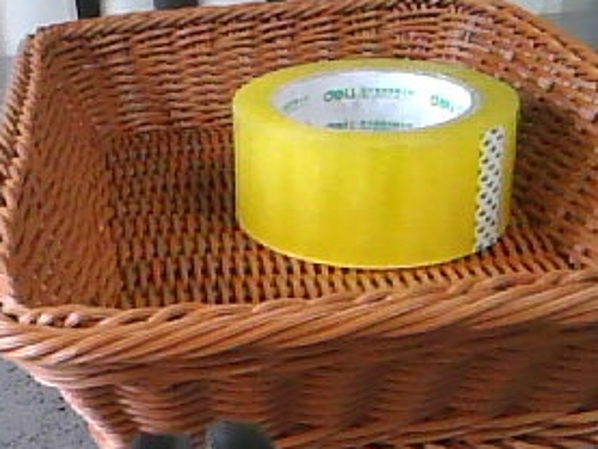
Check whether the spot at pixel (355,117) lies at a greater depth than the spot at pixel (545,383).
(1) No (2) Yes
2
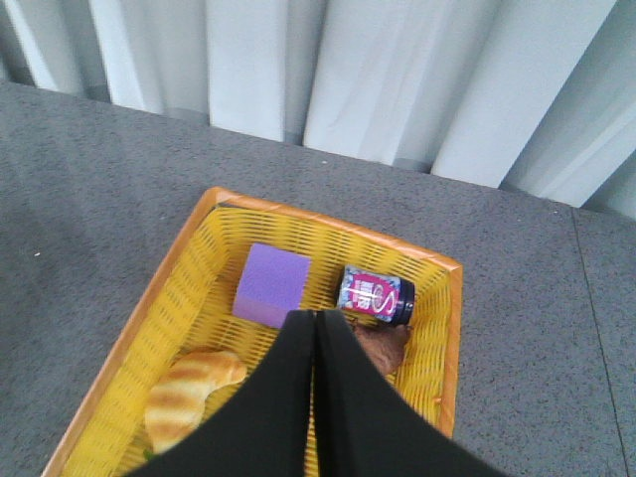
Check whether the spot at pixel (556,191) lies at a greater depth than the spot at pixel (181,234).
(1) Yes (2) No
1
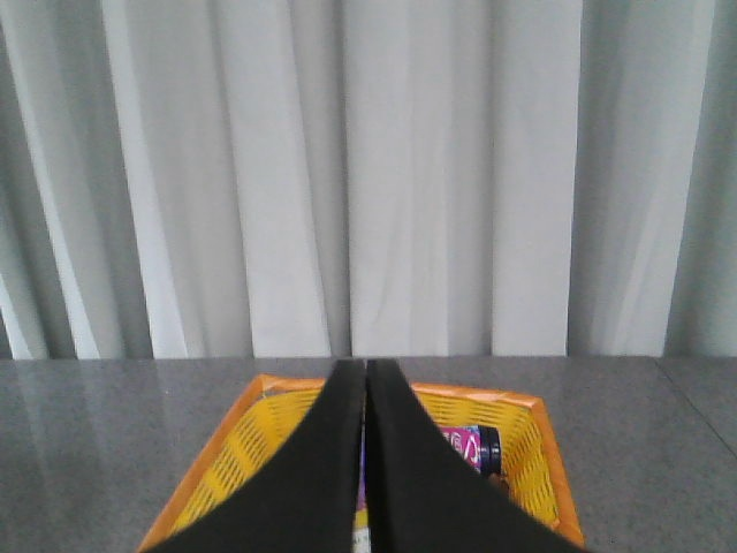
Check whether the spot at pixel (410,202) lies at a greater depth than the spot at pixel (434,462).
(1) No (2) Yes
2
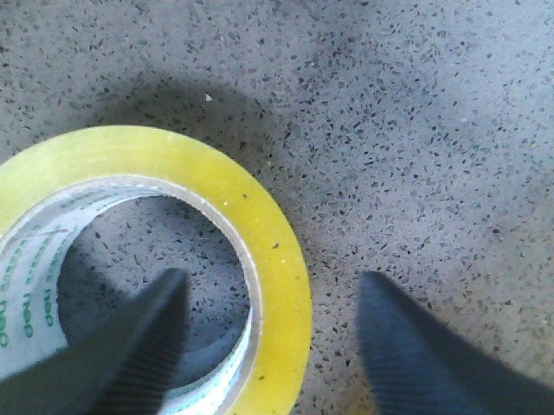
Check whether the spot at pixel (291,235) lies at a greater depth than the spot at pixel (551,247).
(1) No (2) Yes
1
